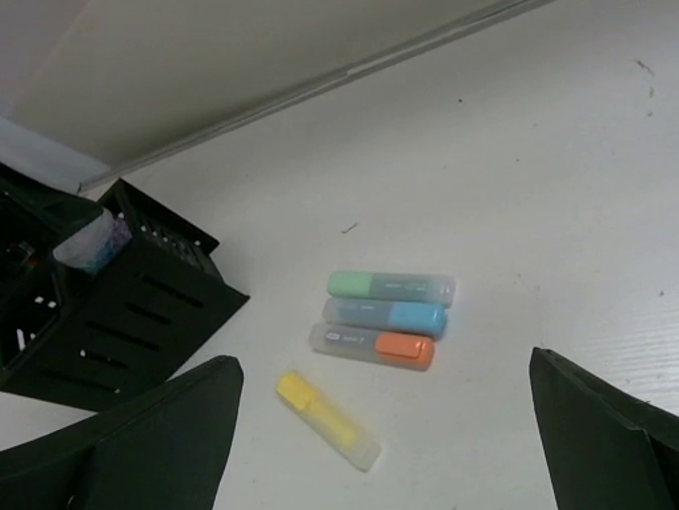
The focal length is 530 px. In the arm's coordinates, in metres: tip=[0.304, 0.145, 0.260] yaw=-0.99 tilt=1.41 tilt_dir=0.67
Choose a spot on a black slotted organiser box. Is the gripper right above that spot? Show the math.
Black slotted organiser box: at (88, 341)
Spot straight below the gripper: (569, 487)
Gap right in the image ≈ -0.373 m
Gap up in the image ≈ 0.136 m
Image right, in the arm's axes = (cos(yaw), sin(yaw)) = (cos(-0.99), sin(-0.99)) = (0.549, -0.836)
Image up, in the arm's axes = (-sin(yaw), cos(yaw)) = (0.836, 0.549)
Move = gap right × image right + gap up × image up = -0.373 × (0.549, -0.836) + 0.136 × (0.836, 0.549) = (-0.091, 0.386) m
Goal = tip + move = (0.304, 0.145) + (-0.091, 0.386) = (0.213, 0.531) m
Distance to move = √((-0.091)² + 0.386²) = 0.397 m
Lined up (within 0.02 m)? 0.397 ≥ 0.02, so no
